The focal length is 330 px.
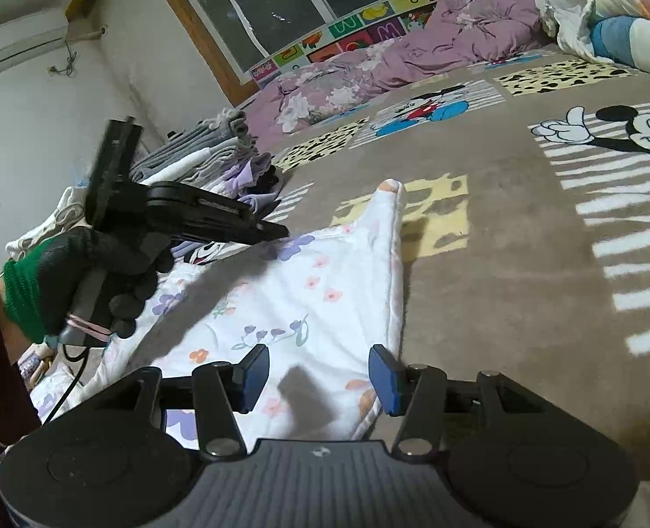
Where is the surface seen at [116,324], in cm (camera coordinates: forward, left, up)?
(21.1, 16.0, -4.6)

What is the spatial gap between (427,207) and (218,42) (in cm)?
197.9

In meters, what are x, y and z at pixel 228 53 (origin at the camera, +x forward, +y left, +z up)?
(1.612, 0.572, 1.271)

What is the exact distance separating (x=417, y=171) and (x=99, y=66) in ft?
8.639

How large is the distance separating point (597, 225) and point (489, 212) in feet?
0.278

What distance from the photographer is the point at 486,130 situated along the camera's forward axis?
1.148ft

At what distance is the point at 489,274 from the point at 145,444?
178 millimetres

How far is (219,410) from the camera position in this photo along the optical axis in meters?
0.068

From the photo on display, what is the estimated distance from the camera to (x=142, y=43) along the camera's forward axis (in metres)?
1.634

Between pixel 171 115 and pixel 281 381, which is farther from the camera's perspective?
pixel 171 115

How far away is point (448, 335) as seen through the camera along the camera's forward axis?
5.99 inches

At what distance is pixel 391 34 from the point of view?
4.185 feet

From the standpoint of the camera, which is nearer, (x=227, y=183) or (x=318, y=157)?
(x=227, y=183)

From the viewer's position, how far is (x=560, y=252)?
0.150 metres

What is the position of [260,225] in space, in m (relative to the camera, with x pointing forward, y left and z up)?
(0.270, 0.054, 0.032)

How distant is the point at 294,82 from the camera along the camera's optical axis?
4.618 ft

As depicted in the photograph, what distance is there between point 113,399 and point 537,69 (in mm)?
869

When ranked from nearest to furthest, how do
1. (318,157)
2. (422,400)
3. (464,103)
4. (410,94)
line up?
(422,400) < (464,103) < (318,157) < (410,94)

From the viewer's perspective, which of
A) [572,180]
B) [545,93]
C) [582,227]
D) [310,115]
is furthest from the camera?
[310,115]

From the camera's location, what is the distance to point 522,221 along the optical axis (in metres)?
0.189

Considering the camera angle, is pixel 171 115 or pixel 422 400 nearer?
pixel 422 400

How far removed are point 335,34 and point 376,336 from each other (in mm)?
1685

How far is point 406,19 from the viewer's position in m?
1.197
